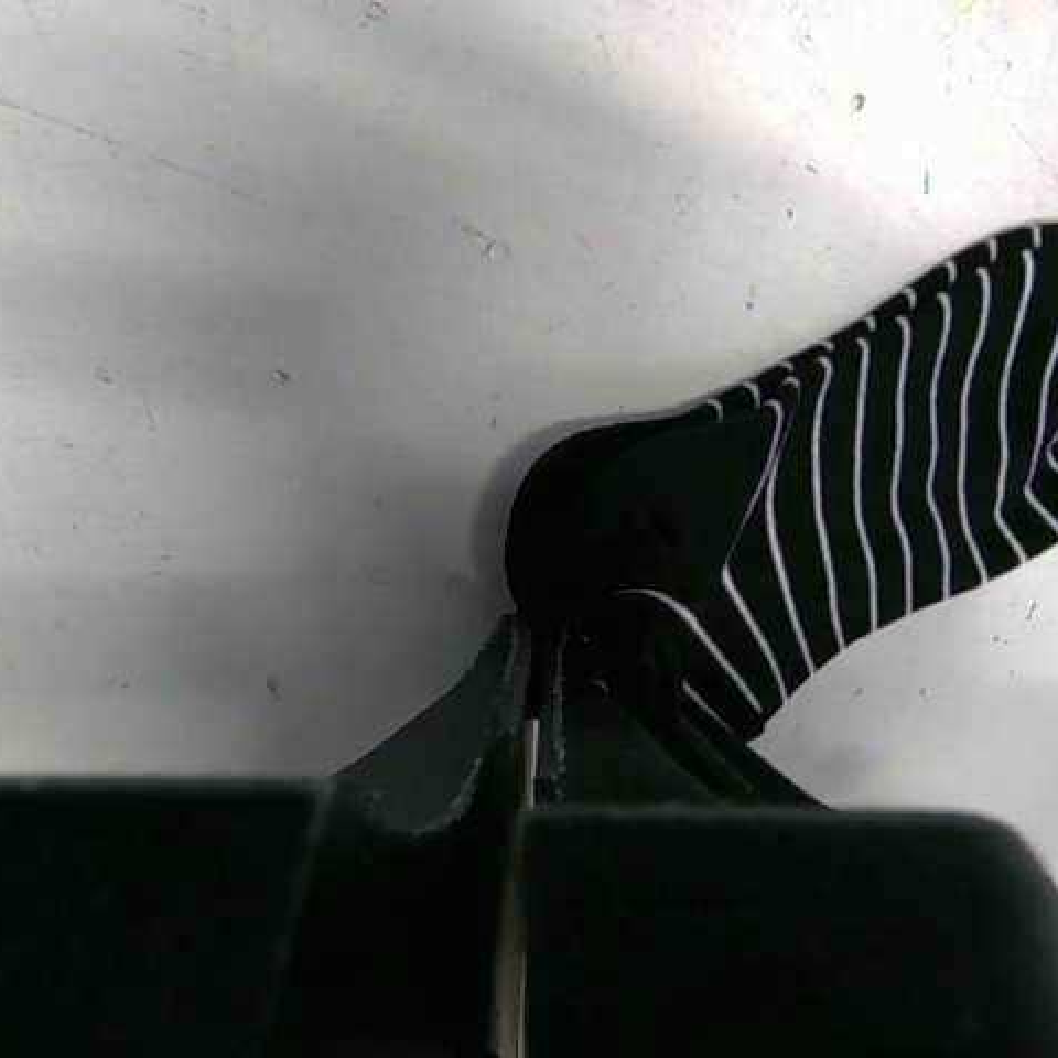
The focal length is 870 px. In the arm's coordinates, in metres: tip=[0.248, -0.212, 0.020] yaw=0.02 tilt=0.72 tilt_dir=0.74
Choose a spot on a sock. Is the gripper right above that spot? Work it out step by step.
Sock: at (920, 452)
Spot straight below the gripper: (511, 605)
Offset right in the picture: about 0.102 m
Offset up in the picture: about 0.014 m
Picture right, in the arm's axes = (cos(yaw), sin(yaw)) = (cos(0.02), sin(0.02)) = (1.000, 0.020)
Picture up, in the arm's axes = (-sin(yaw), cos(yaw)) = (-0.020, 1.000)
Move = offset right * picture right + offset up * picture up = 0.102 * (1.000, 0.020) + 0.014 * (-0.020, 1.000) = (0.102, 0.016) m
Target = tip + move = (0.248, -0.212) + (0.102, 0.016) = (0.350, -0.196) m
Length of the move = sqrt(0.102^2 + 0.016^2) = 0.103 m
Lined up (within 0.02 m)? 0.103 >= 0.02, so no
